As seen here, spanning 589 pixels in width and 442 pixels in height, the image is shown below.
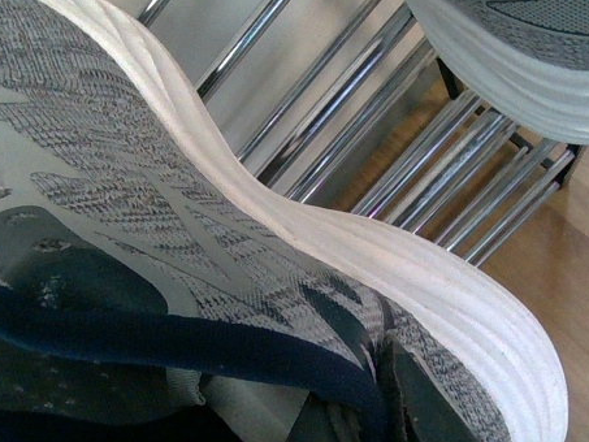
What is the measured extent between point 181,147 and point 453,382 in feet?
0.290

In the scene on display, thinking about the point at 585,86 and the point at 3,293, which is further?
the point at 585,86

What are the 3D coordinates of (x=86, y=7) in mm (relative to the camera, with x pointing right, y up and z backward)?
(-65, 66, -165)

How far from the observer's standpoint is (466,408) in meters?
0.101

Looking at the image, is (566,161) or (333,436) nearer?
(333,436)

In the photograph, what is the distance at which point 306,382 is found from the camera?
0.073 m

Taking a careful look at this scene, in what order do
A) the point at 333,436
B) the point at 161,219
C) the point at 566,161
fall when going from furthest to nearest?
the point at 566,161 > the point at 161,219 > the point at 333,436

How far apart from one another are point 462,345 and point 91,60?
0.124 m

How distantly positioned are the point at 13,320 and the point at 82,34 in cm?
10.5

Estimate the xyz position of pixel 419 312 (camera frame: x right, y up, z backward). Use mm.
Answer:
(29, -21, -118)

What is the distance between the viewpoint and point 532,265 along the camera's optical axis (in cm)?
63.9

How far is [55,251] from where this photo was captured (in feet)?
0.280

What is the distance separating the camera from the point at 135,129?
0.134 meters

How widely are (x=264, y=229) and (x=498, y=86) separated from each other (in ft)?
0.336

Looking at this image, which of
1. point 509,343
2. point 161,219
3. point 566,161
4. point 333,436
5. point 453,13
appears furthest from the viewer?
point 566,161

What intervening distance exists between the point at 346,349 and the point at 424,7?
133mm

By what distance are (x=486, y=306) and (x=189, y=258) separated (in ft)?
0.263

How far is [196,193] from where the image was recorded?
0.387 ft

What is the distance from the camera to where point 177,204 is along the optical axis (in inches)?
4.27

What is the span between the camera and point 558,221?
24.91 inches

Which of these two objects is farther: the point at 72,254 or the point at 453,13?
the point at 453,13

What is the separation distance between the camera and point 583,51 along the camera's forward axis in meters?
0.126

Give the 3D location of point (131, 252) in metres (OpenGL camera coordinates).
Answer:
(-0.028, -0.005, -0.089)
